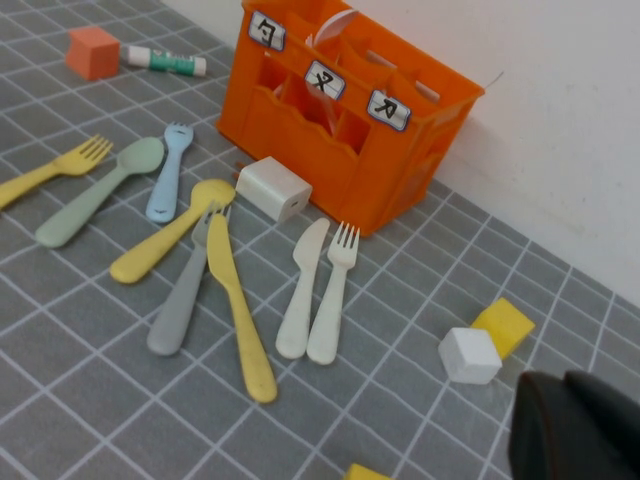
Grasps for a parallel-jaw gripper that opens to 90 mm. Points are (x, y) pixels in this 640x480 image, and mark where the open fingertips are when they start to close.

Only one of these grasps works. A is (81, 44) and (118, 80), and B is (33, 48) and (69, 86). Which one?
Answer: A

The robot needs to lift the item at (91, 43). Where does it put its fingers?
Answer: [[54, 59], [129, 66]]

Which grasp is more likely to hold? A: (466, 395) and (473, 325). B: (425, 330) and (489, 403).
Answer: B

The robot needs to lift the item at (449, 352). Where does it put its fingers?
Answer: [[453, 323], [506, 376]]

